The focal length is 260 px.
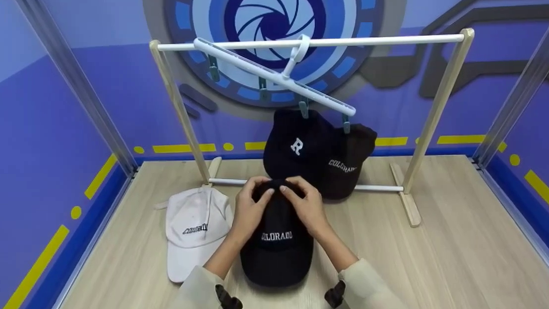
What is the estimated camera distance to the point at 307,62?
678 millimetres

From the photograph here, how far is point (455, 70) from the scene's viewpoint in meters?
0.49

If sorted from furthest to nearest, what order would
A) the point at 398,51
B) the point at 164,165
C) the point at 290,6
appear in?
the point at 164,165 > the point at 398,51 > the point at 290,6

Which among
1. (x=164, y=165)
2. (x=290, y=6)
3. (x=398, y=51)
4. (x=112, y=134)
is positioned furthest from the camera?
(x=164, y=165)

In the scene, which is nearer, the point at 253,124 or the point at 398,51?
the point at 398,51

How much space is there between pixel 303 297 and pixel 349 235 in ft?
0.65

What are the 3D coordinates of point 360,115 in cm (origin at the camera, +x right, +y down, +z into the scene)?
(26.2, -12.0, 79.9)

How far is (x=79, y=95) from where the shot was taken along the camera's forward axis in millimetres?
732

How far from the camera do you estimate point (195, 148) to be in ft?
2.38

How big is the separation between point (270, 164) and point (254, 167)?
0.18 metres

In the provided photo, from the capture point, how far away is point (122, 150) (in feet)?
2.93

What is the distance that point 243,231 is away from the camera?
1.752 feet

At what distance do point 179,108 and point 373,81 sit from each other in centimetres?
52.3

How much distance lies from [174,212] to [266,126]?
370 millimetres

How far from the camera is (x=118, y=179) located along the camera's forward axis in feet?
3.00

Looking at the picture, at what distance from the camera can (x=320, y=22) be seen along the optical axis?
61.2 cm

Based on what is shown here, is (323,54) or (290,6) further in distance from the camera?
(323,54)

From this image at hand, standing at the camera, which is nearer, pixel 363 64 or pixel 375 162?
pixel 363 64

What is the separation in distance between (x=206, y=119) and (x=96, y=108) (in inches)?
12.51

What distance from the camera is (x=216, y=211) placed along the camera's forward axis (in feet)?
2.33

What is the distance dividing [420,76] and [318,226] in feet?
1.64

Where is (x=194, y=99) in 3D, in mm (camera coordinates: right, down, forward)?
(-235, -163, 769)

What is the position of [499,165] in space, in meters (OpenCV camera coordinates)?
(0.710, 0.033, 0.834)
